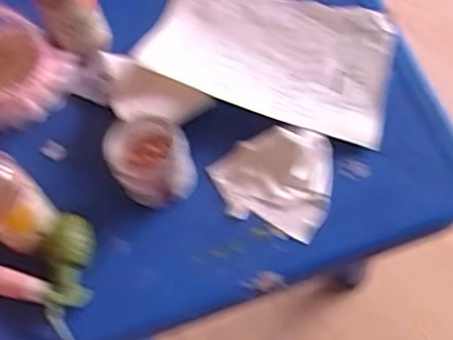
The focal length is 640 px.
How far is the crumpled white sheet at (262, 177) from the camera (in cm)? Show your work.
Edge pixels: (206, 171), (333, 171)
True size ~ 14.0 cm
Size in pixels = 333 - 206 = 127 px
Distance from the camera = focal length * true size / size in pixels = 640 * 14.0 / 127 = 70.6 cm
